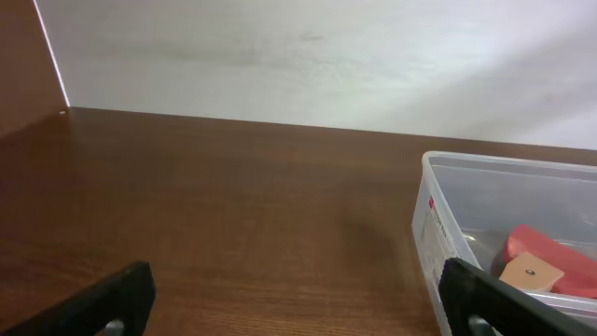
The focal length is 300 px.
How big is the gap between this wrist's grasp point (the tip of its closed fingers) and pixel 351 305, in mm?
212

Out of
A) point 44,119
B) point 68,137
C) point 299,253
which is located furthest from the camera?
point 44,119

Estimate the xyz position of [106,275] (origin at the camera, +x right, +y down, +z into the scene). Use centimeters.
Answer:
(-18.8, 10.5, 29.3)

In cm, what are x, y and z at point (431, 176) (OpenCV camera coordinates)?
(12.9, 0.8, 29.7)

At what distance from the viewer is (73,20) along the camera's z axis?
0.57m

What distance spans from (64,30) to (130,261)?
52.8 cm

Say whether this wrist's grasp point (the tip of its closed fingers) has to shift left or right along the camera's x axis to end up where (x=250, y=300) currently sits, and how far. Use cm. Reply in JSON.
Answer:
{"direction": "left", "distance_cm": 4.5}

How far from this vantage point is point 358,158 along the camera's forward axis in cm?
52.2

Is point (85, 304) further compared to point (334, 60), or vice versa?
point (334, 60)

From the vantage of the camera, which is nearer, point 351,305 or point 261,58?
point 351,305

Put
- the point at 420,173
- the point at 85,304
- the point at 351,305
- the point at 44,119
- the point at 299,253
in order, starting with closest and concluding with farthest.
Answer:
the point at 85,304 → the point at 351,305 → the point at 299,253 → the point at 420,173 → the point at 44,119

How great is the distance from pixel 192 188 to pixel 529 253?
1.333 ft

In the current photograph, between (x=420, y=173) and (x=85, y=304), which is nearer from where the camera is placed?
(x=85, y=304)

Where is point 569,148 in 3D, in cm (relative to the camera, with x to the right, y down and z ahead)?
(53.9, -3.9, 59.8)

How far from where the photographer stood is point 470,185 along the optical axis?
13.41 inches

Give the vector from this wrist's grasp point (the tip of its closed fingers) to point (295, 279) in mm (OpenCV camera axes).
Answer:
(-3, 77, 206)

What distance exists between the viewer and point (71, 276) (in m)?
0.29

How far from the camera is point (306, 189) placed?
43.7cm

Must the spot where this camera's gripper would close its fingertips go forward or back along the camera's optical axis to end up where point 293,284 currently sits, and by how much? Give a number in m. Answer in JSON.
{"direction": "forward", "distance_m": 0.202}

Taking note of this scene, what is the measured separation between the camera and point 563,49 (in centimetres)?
51.3

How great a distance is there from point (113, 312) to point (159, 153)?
18.60 inches

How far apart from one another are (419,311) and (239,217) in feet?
0.73

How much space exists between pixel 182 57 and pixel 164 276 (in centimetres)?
43.9

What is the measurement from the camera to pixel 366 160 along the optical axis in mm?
517

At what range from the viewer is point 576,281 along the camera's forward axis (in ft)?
0.91

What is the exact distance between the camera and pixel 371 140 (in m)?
0.59

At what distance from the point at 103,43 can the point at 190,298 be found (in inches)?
21.66
